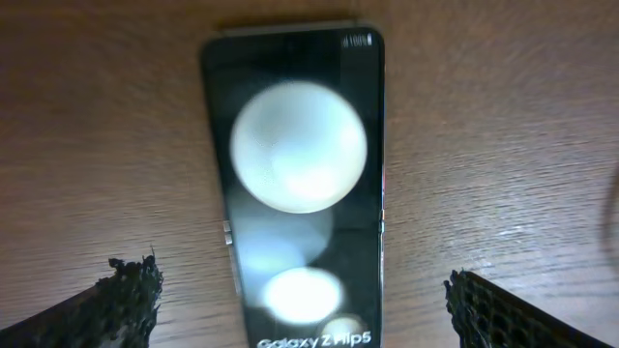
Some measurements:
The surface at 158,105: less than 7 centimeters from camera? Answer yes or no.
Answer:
no
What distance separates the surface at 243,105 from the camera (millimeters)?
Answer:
I'd say 128 millimeters.
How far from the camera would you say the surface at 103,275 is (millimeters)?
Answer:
Its depth is about 156 millimeters.
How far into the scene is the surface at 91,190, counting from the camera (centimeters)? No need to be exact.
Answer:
I'd say 14 centimeters.
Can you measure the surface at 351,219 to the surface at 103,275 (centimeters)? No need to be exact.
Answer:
Close to 13 centimeters.
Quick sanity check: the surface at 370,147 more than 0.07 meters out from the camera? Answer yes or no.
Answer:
yes
